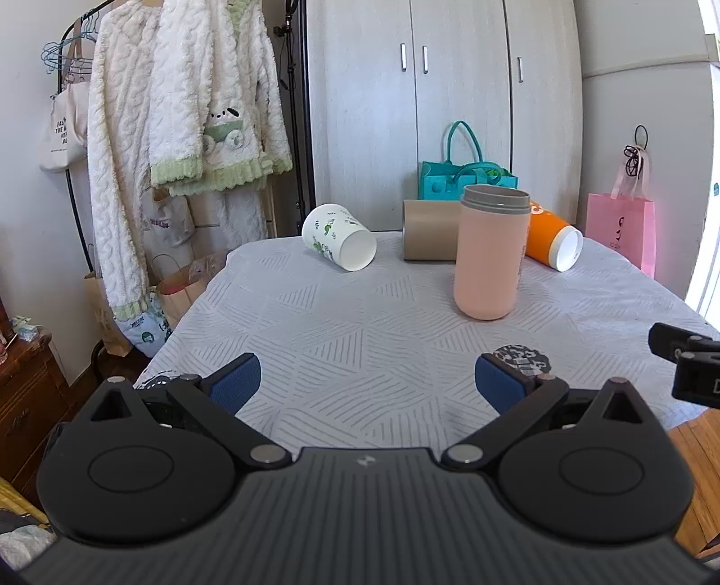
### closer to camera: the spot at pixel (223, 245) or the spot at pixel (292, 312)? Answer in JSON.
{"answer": "spot at pixel (292, 312)"}

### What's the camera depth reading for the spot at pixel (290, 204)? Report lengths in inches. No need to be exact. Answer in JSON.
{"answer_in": 52}

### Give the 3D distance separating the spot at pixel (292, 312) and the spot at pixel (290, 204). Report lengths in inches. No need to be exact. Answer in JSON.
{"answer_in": 43}

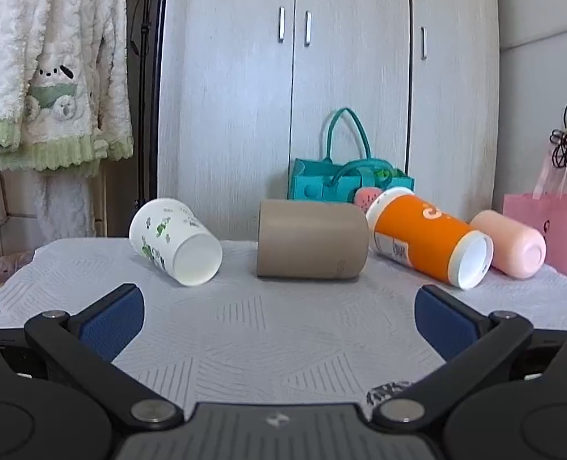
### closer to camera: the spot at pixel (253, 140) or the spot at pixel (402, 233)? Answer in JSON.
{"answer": "spot at pixel (402, 233)"}

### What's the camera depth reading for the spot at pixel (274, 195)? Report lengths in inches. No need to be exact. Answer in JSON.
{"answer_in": 45}

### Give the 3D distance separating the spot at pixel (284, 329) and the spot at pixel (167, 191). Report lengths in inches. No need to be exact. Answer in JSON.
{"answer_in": 33}

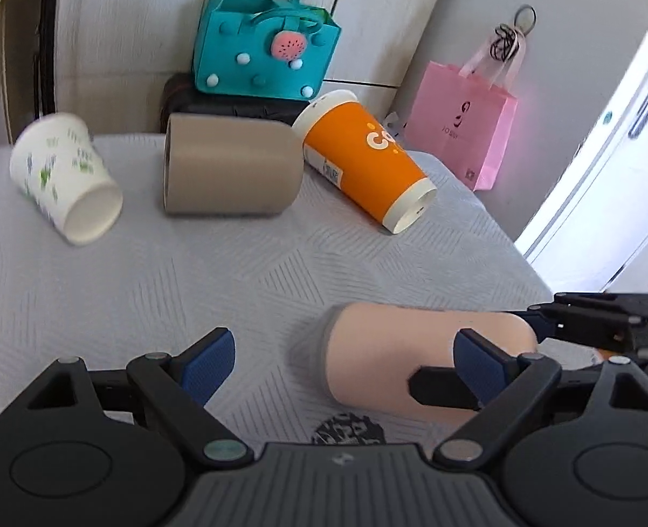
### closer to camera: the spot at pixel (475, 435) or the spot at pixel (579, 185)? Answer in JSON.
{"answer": "spot at pixel (475, 435)"}

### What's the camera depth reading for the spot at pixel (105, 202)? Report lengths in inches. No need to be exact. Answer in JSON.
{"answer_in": 10}

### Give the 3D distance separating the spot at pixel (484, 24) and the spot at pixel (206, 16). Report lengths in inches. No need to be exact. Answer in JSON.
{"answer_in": 29}

